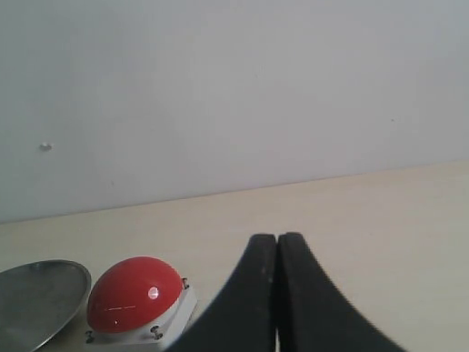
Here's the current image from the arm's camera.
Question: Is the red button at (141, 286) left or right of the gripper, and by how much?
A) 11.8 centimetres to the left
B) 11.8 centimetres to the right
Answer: A) 11.8 centimetres to the left

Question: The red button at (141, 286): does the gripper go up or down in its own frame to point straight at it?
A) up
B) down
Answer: B) down

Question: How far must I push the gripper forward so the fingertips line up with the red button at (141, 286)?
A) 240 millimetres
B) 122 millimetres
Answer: A) 240 millimetres

